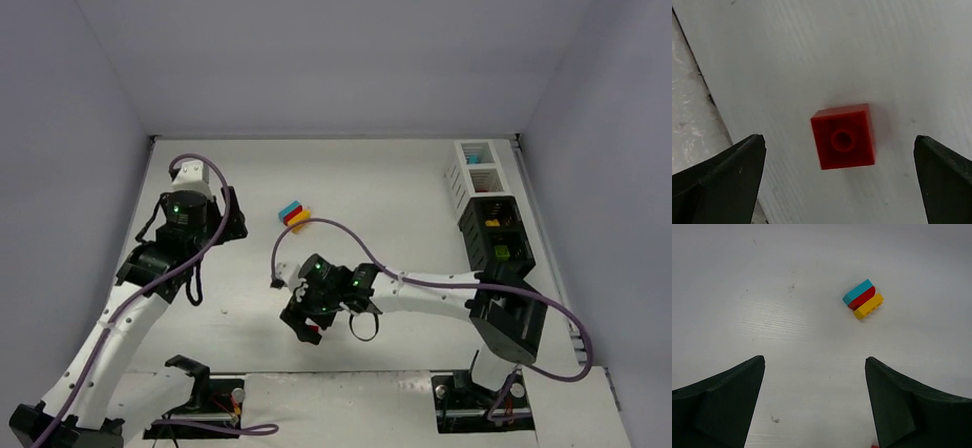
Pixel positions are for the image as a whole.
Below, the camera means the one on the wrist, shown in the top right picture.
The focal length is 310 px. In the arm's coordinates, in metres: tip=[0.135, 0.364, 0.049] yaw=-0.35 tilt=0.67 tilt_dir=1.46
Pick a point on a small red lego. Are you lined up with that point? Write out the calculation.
Small red lego: at (842, 137)
Spot straight below the gripper: (846, 127)
Error right in the image ≈ -0.003 m
Error up in the image ≈ -0.007 m
Image right, in the arm's axes = (cos(yaw), sin(yaw)) = (cos(-0.35), sin(-0.35)) = (0.939, -0.343)
Image up, in the arm's axes = (-sin(yaw), cos(yaw)) = (0.343, 0.939)
Move = error right · image right + error up · image up = -0.003 · (0.939, -0.343) + (-0.007) · (0.343, 0.939) = (-0.005, -0.006) m
Target = tip + move = (0.135, 0.364) + (-0.005, -0.006) = (0.130, 0.358) m
Length of the move = √((-0.005)² + (-0.006)²) = 0.008 m
Lined up (within 0.02 m)? 0.008 < 0.02, so yes
